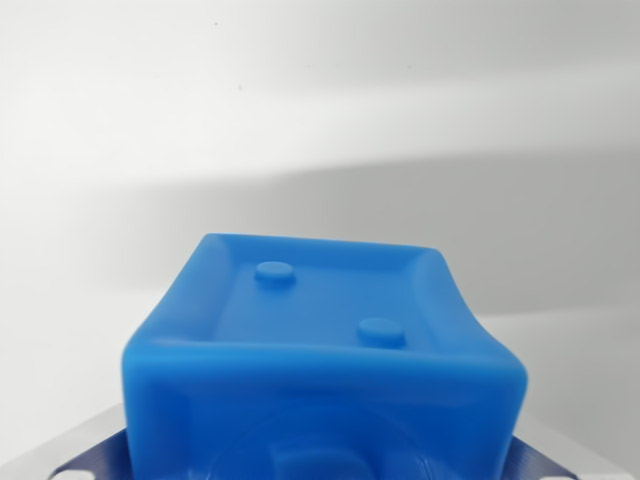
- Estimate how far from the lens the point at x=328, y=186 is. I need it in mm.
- Approximately 175 millimetres.
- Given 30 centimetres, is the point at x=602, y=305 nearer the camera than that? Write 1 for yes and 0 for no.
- 1
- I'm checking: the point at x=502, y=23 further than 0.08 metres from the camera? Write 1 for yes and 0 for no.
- 1
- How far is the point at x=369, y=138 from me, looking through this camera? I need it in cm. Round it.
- I'd estimate 17 centimetres.
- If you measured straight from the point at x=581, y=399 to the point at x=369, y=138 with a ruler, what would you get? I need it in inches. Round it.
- 5 inches
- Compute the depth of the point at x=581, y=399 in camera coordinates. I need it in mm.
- 200 millimetres, roughly.
